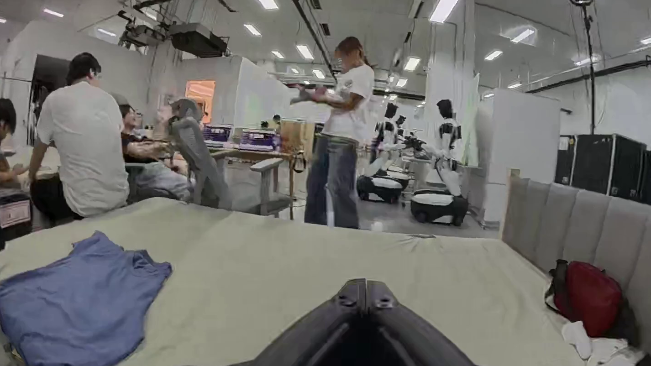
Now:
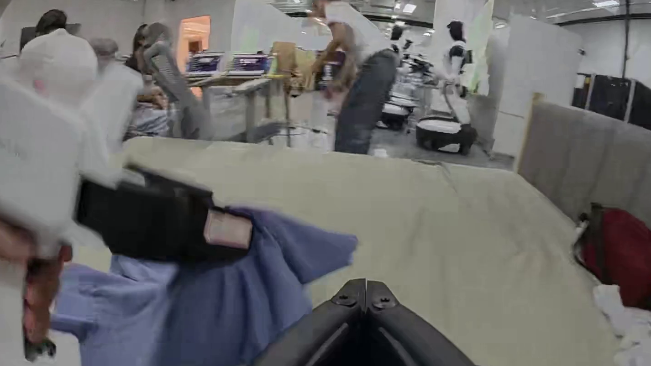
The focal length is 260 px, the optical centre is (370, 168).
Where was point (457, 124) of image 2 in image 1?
[449, 196]
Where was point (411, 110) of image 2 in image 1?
[406, 183]
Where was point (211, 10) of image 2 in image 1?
[216, 75]
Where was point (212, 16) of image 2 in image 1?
[216, 81]
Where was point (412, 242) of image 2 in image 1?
[411, 299]
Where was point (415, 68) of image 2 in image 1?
[408, 144]
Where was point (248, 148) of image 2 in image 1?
[262, 220]
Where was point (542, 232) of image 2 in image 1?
[518, 286]
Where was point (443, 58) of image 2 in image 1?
[434, 135]
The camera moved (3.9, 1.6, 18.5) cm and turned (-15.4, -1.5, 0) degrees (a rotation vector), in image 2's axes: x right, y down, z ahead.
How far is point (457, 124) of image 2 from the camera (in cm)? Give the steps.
Same point in image 1: (449, 196)
Lens distortion: small
Corrected for the turn = (449, 196) rotated by (15.4, 1.5, 0) degrees = (457, 126)
Disparity in y = 126 - 124 = 2 px, too small to triangulate
Estimated depth ≈ 284.5 cm
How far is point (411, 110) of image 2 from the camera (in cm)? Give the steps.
Same point in image 1: (406, 183)
Lens distortion: small
Corrected for the turn = (406, 183) rotated by (15.4, 1.5, 0) degrees = (414, 112)
Disparity in x = 414 - 411 = 3 px, too small to triangulate
Estimated depth ≈ 394.0 cm
